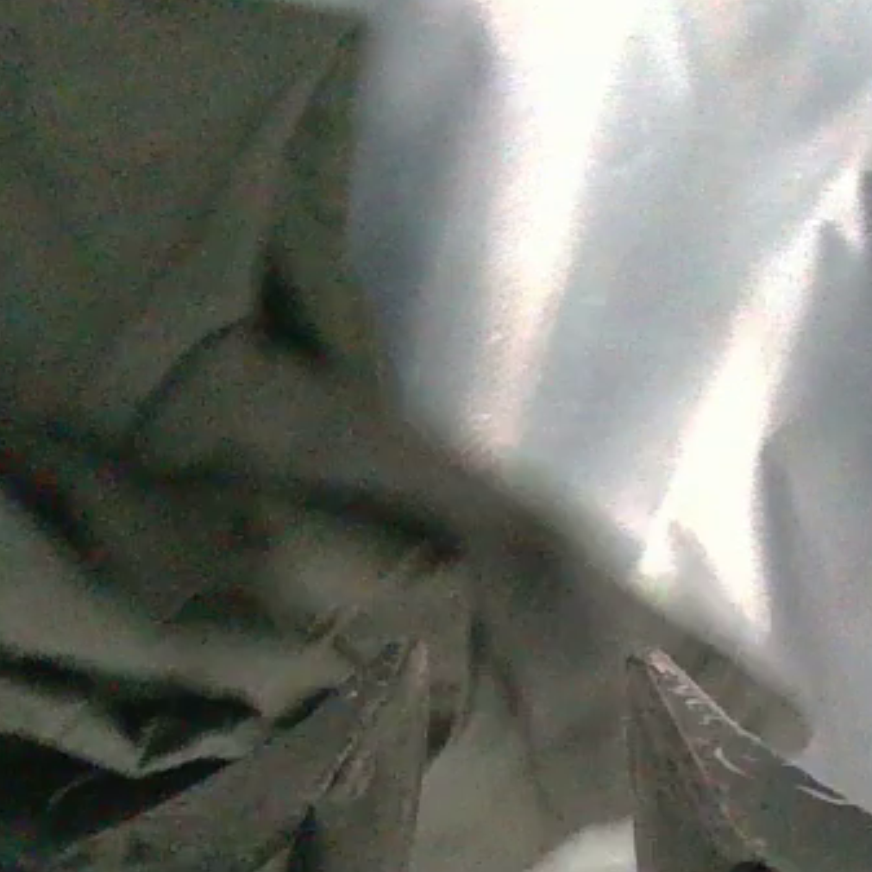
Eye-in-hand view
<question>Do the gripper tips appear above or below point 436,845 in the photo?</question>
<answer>above</answer>
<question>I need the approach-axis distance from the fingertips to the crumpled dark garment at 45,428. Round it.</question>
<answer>approximately 5 cm</answer>
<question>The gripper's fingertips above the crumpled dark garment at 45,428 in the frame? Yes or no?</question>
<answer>no</answer>
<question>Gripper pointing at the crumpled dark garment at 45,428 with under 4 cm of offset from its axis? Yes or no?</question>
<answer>no</answer>
